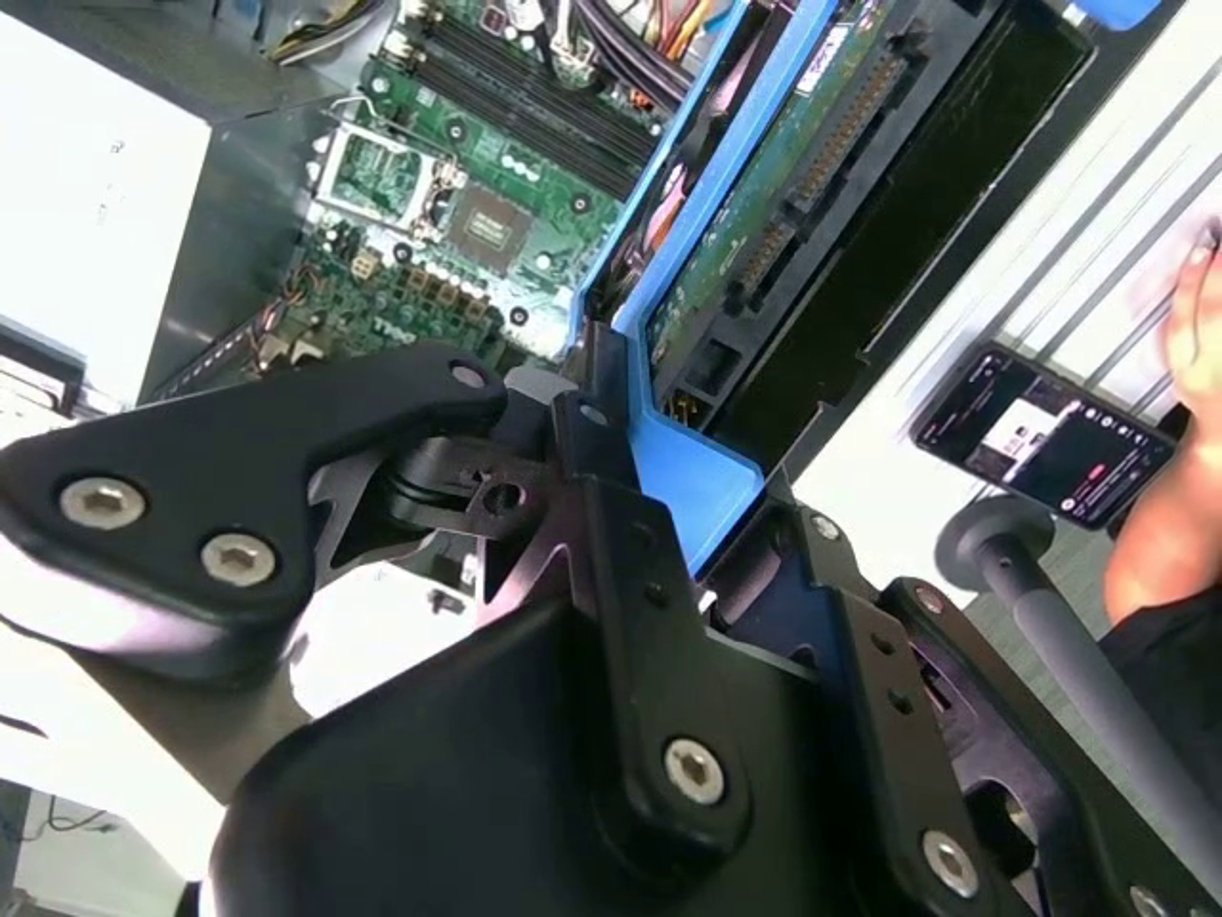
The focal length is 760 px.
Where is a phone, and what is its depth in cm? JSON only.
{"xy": [1007, 421], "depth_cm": 47.6}
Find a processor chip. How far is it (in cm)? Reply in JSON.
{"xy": [489, 230], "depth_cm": 42.1}
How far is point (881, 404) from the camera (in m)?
0.486
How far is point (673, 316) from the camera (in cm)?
15.2
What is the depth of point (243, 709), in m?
0.067
